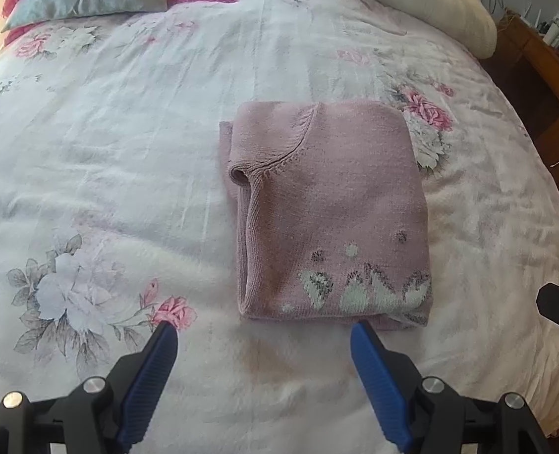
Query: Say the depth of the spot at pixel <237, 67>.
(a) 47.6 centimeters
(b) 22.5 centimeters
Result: (a)
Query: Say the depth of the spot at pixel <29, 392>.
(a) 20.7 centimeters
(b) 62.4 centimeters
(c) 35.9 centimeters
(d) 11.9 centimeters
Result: (a)
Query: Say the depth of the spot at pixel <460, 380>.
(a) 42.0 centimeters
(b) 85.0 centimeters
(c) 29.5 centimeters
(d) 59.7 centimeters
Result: (c)
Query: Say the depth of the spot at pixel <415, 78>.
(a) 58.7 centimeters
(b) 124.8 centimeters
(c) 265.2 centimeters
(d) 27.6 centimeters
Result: (a)
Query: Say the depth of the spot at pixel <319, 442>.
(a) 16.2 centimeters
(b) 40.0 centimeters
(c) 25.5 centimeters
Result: (c)
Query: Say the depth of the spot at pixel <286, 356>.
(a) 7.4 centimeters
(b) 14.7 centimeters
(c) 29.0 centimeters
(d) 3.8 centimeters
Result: (c)
